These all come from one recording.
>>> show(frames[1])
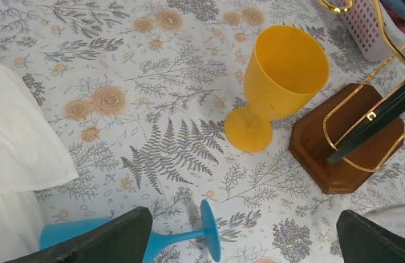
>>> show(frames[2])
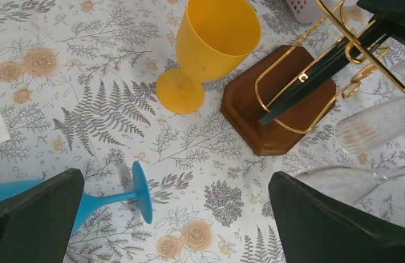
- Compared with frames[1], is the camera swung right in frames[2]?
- yes
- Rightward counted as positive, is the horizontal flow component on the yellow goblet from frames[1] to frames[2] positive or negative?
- negative
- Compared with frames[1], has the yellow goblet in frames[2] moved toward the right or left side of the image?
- left
